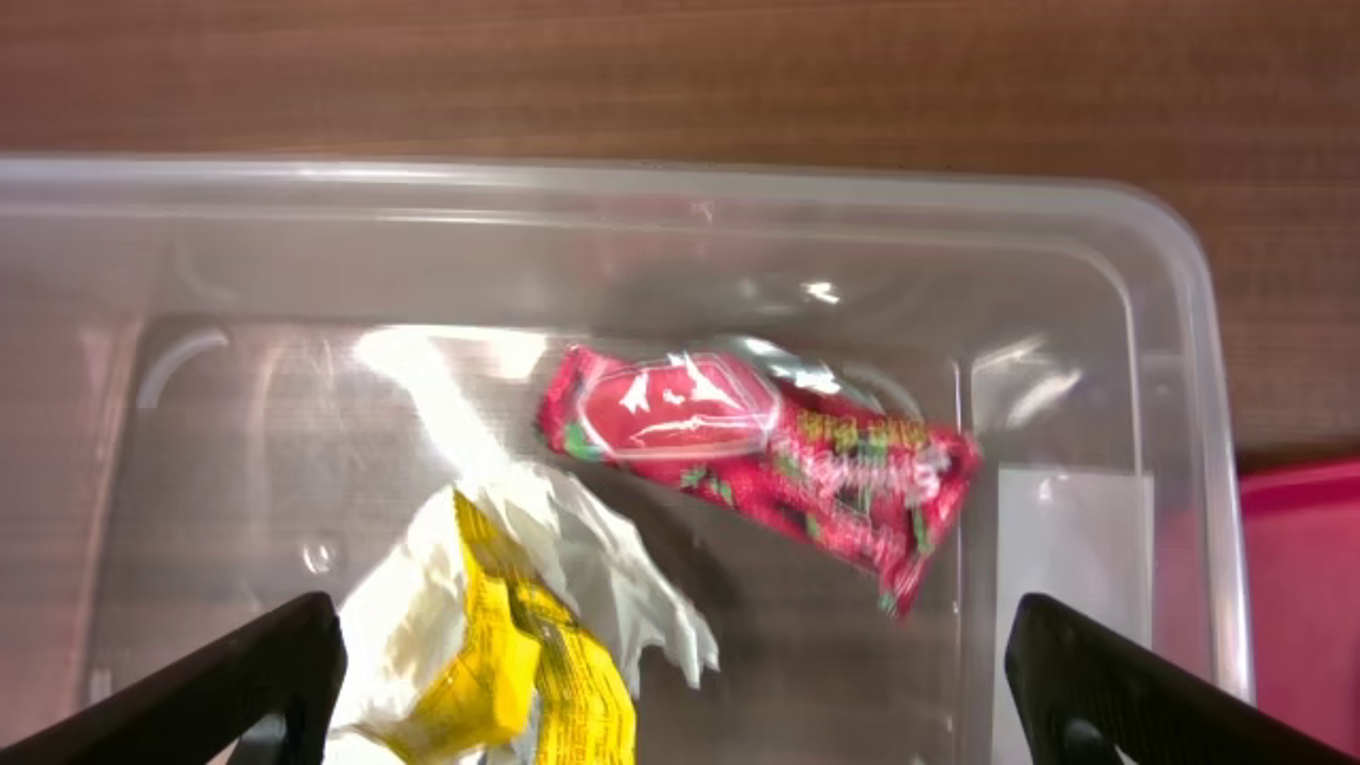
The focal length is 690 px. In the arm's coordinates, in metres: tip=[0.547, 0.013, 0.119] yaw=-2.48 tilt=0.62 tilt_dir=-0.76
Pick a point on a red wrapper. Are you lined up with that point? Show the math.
Red wrapper: pixel (842, 474)
Going straight down, the gripper lands at: (720, 552)
Error right in the picture ≈ 0.035 m
Error up in the picture ≈ 0.024 m
Picture right, in the arm's axes = (cos(yaw), sin(yaw)) = (cos(-2.48), sin(-2.48)) = (-0.789, -0.614)
Picture up, in the arm's axes = (-sin(yaw), cos(yaw)) = (0.614, -0.789)
Move = error right × picture right + error up × picture up = 0.035 × (-0.789, -0.614) + 0.024 × (0.614, -0.789) = (-0.013, -0.040) m
Goal = tip + move = (0.547, 0.013) + (-0.013, -0.040) = (0.534, -0.027) m
Length of the move = √((-0.013)² + (-0.040)²) = 0.042 m
Lined up (within 0.02 m)? 0.042 ≥ 0.02, so no
